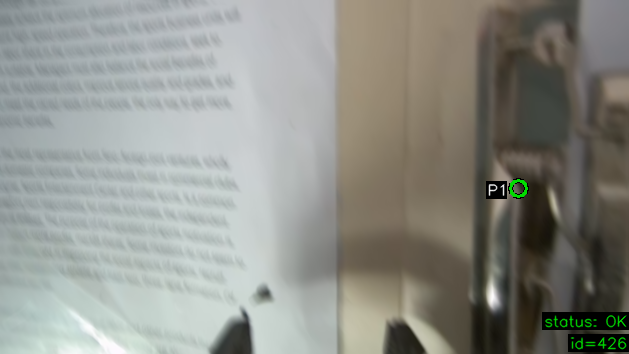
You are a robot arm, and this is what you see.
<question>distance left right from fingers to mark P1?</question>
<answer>Right 0.047 m.</answer>
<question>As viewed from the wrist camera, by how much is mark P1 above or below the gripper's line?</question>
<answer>Up 0.043 m.</answer>
